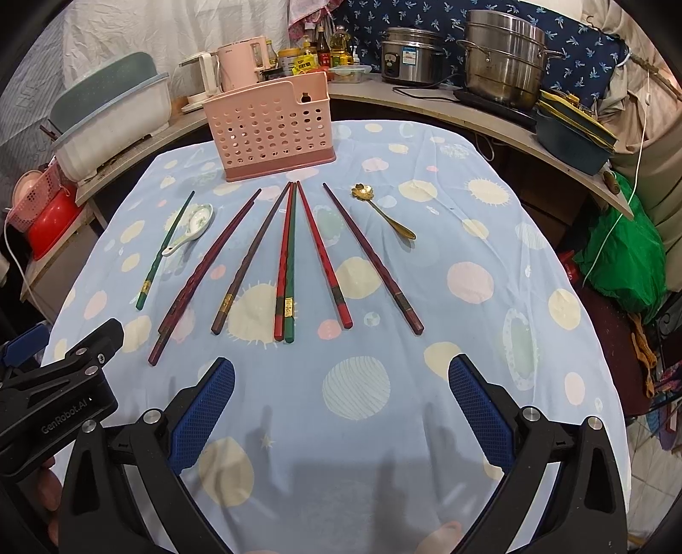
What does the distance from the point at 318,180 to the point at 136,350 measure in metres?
0.313

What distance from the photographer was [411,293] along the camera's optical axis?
0.226 meters

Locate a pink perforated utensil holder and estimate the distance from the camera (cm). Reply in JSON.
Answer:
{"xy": [269, 128], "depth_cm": 32.7}

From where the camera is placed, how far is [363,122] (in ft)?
1.517

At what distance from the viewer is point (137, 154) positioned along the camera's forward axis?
44.7 centimetres

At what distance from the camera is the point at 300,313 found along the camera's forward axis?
222mm

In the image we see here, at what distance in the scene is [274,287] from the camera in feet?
0.784

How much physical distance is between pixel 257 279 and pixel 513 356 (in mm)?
238

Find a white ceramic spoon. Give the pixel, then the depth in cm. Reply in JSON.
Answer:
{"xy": [189, 230], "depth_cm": 29.8}

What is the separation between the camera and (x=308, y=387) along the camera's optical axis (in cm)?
18.0

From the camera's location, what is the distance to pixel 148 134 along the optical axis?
0.538m

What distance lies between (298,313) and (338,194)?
176 mm

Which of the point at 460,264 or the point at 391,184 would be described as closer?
the point at 460,264

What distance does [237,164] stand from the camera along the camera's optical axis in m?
0.364

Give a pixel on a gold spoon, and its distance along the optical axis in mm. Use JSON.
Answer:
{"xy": [384, 211], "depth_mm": 295}

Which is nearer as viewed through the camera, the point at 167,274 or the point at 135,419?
the point at 135,419

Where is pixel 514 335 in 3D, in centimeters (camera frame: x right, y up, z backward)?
(14.4, -4.1, -18.5)

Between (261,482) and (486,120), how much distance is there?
825 mm

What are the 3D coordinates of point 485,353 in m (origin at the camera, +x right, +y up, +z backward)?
(0.112, -0.052, -0.181)

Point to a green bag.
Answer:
(626, 255)

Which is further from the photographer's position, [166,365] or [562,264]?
[562,264]
